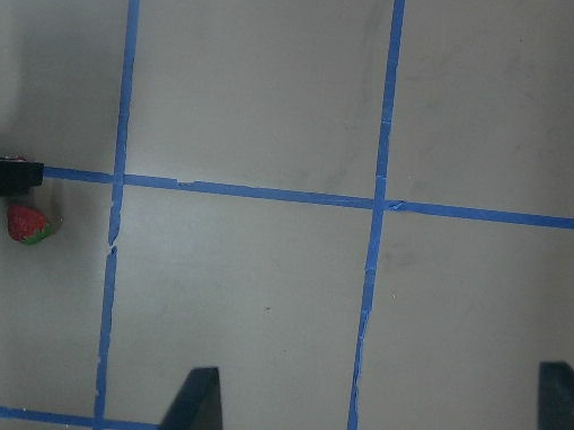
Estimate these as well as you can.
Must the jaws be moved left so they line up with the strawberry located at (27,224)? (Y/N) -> Y
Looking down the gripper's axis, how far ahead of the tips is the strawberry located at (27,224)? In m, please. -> 0.298 m.
